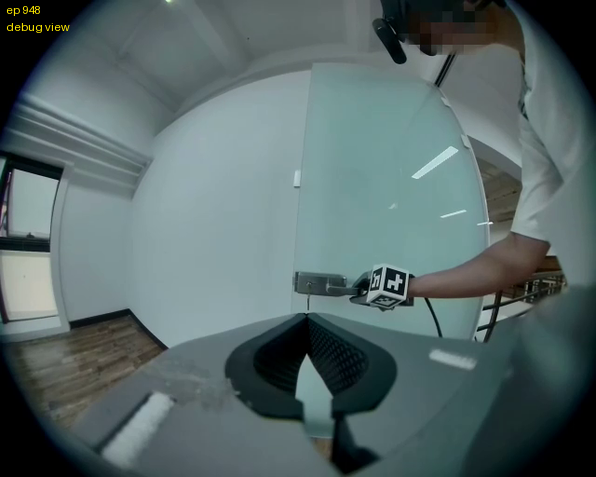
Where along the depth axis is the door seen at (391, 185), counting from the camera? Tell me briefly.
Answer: 47.5 cm, roughly.
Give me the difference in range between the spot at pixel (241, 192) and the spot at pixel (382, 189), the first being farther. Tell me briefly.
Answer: 9.7 cm behind.
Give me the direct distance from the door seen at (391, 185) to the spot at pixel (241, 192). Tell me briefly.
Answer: Roughly 62.5 cm.
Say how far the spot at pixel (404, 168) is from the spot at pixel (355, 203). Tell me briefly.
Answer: That's roughly 27.9 cm.
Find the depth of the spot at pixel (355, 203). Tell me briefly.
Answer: The depth is 49.5 cm.
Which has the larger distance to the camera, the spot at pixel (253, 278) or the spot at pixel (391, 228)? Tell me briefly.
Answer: Probably the spot at pixel (253, 278).
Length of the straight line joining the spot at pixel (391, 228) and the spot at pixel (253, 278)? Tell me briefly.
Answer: Looks like 59.2 cm.
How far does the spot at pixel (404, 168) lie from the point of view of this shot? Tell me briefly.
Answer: It's roughly 46.4 cm from the lens.
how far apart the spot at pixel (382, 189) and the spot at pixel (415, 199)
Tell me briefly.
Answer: They're about 15.4 cm apart.
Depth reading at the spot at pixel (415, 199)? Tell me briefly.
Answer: That's 46.2 cm.
